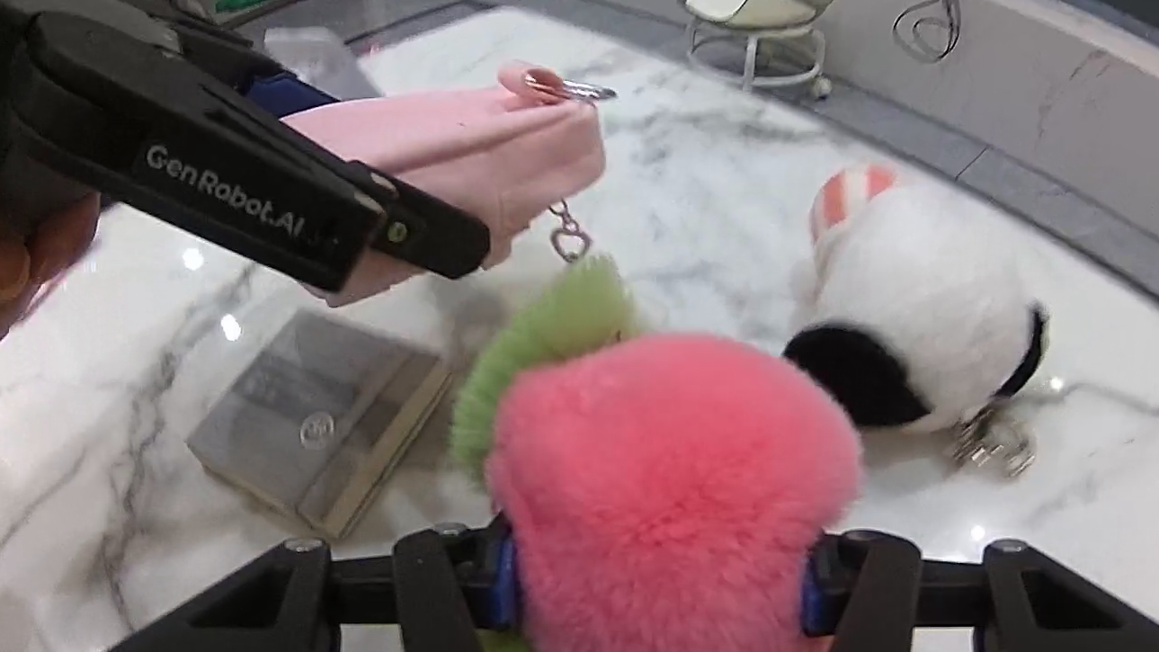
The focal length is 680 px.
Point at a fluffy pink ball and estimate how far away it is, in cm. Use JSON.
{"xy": [672, 503], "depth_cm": 9.3}
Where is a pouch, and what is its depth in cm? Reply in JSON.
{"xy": [483, 161], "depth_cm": 18.3}
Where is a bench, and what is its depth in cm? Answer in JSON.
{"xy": [1121, 530], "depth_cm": 20.8}
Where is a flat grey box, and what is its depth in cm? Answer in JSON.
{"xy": [321, 422], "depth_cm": 22.2}
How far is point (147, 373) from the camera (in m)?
0.256
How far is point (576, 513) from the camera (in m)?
0.095
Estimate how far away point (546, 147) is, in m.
0.196
